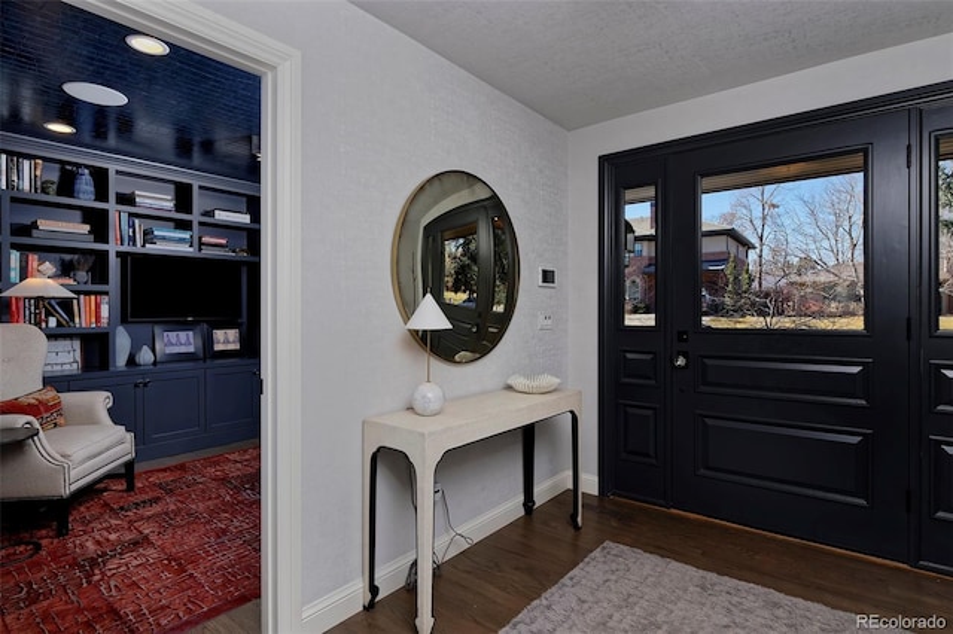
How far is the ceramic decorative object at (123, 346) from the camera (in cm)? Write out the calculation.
Endpoints: (123, 325), (122, 367)
Actual span ≈ 34.7 cm
Span in the image = sqrt((123 - 122)^2 + (367 - 325)^2) = 42 px
Focal length ≈ 500 px
Distance = focal length * actual span / span in the image = 500 * 34.7 / 42 = 413.1 cm
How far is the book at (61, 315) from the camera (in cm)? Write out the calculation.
Endpoints: (48, 299), (70, 327)
Actual span ≈ 27.3 cm
Span in the image = sqrt((70 - 48)^2 + (327 - 299)^2) = 36 px
Distance = focal length * actual span / span in the image = 500 * 27.3 / 36 = 379.2 cm
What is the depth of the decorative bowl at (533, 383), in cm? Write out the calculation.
Endpoints: (506, 385), (561, 382)
Actual span ≈ 31.0 cm
Span in the image = sqrt((561 - 506)^2 + (385 - 382)^2) = 55 px
Distance = focal length * actual span / span in the image = 500 * 31.0 / 55 = 281.8 cm
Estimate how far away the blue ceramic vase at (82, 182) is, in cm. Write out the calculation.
Endpoints: (84, 167), (84, 200)
Actual span ≈ 25.8 cm
Span in the image = 200 - 167 = 33 px
Distance = focal length * actual span / span in the image = 500 * 25.8 / 33 = 390.9 cm
